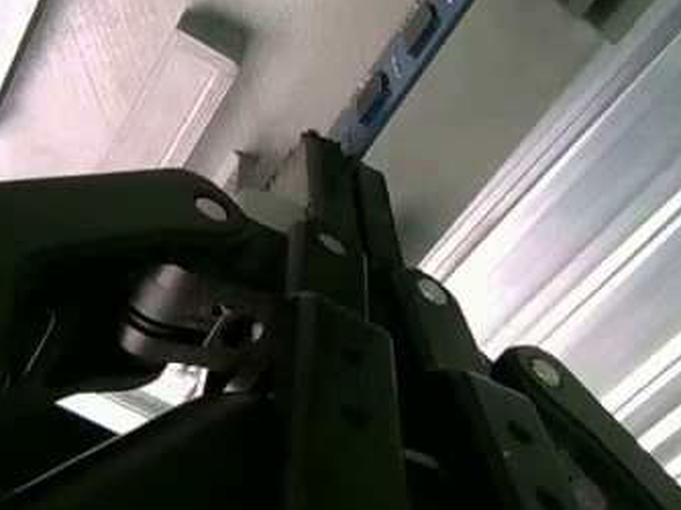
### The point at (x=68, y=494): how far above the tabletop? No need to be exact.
about 0.15 meters

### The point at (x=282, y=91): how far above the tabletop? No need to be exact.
about 0.00 meters

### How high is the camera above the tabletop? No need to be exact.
about 0.20 meters

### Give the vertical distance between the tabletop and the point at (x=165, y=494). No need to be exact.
about 0.14 meters

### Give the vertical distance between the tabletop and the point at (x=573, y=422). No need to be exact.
about 0.11 meters

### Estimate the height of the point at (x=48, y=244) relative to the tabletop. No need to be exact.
about 0.12 meters

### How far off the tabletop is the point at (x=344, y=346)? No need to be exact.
about 0.12 meters

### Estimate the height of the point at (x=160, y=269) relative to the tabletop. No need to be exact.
about 0.11 meters

